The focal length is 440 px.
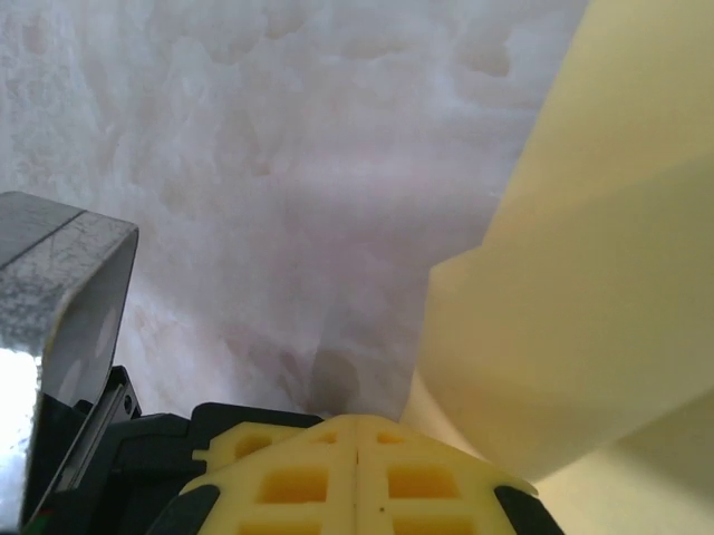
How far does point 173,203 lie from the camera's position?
20.0cm

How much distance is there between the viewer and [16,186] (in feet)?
1.267

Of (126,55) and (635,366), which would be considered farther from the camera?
(126,55)

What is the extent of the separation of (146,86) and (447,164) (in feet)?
0.540

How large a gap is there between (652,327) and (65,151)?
336 mm

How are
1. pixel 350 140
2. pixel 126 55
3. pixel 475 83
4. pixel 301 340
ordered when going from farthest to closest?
pixel 126 55 → pixel 301 340 → pixel 350 140 → pixel 475 83

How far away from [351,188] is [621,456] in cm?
9.3

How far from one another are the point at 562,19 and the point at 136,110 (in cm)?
19.6

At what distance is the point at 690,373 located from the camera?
0.265 ft

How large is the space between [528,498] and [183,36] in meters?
0.196

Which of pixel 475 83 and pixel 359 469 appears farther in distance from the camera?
pixel 475 83

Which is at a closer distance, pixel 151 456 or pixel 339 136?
pixel 151 456

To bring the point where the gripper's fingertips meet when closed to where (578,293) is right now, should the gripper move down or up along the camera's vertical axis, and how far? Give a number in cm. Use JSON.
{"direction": "up", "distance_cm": 3.1}

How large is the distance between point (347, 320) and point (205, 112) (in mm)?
103

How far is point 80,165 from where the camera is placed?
272 millimetres

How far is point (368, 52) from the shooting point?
118mm

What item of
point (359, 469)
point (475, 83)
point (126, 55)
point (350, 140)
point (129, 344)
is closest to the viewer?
point (359, 469)

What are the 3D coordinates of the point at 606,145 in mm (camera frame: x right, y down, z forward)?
(48, -25, 85)

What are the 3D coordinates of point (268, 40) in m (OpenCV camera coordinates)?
(-0.029, -0.076, 0.143)

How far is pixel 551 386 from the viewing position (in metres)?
0.098

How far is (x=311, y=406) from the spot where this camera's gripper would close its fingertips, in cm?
6.4

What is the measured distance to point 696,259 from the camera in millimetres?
78

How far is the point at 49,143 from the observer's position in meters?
0.307

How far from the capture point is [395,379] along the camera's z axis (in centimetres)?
12.7

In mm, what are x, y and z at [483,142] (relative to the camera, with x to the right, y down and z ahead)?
(29, -30, 101)

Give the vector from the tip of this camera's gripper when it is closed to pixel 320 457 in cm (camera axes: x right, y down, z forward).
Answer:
(-0.7, -0.5, -2.1)

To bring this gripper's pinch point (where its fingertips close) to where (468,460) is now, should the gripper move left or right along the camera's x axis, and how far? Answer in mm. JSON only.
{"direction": "right", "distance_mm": 17}
